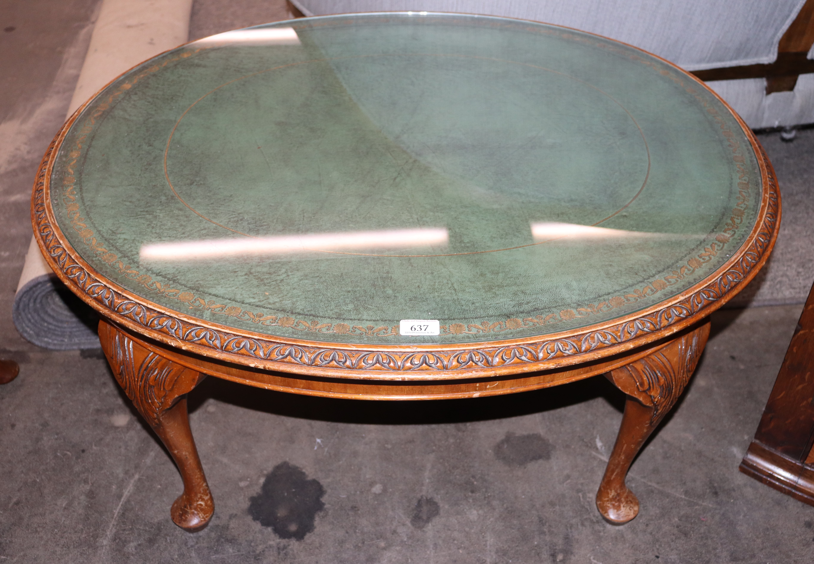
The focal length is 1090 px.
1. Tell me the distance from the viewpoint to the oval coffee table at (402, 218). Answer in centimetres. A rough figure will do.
152 cm
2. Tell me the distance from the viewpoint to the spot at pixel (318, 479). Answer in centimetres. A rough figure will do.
178 cm
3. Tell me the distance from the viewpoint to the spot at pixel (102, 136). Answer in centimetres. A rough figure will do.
165 cm
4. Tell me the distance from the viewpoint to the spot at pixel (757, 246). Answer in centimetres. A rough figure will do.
146 cm
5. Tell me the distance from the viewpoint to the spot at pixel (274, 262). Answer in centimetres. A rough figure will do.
143 cm
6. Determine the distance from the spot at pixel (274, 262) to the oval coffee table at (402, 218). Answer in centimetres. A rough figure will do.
20 cm
